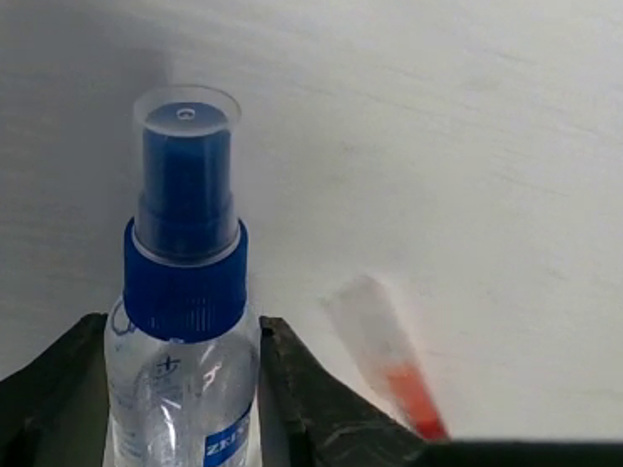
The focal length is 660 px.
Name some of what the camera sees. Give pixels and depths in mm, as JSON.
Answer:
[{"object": "bottle", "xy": [180, 402], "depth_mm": 128}]

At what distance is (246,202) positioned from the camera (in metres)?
0.147

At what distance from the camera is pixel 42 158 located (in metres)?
0.126

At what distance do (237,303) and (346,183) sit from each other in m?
0.042

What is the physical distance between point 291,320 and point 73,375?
80mm

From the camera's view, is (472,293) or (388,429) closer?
(388,429)

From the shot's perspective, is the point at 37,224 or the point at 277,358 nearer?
the point at 277,358

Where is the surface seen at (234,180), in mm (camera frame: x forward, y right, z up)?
(143, -17, 11)

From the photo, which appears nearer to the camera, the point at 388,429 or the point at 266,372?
the point at 388,429

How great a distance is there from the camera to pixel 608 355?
0.226 meters

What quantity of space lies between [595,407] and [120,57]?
20.3cm

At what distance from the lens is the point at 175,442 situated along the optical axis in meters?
0.133

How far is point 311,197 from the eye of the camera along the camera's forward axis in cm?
15.2

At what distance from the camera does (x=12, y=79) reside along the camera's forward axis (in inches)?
4.53

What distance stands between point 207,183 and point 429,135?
0.063m

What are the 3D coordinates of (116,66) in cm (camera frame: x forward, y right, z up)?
(12.1, -3.6, 3.1)

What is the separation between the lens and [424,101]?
5.79 inches

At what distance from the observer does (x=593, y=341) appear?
0.218 m
